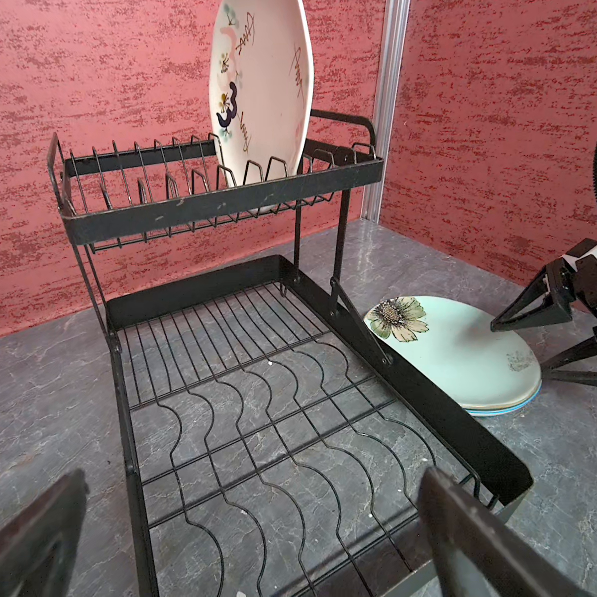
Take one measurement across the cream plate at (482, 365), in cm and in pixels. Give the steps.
Real size ≈ 19.4 cm
Edges: (402, 297), (526, 400)
Size in the image = √((526 - 402)² + (400 - 297)²) = 161 px
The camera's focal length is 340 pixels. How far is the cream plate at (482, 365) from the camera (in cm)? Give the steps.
Depth = focal length × real size / size in the image = 340 × 19.4 / 161 = 41.0 cm
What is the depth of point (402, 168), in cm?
77.9
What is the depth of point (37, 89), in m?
0.447
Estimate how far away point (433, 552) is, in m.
0.087
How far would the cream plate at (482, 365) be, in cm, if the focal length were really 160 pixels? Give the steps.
Depth = focal length × real size / size in the image = 160 × 19.4 / 161 = 19.3 cm
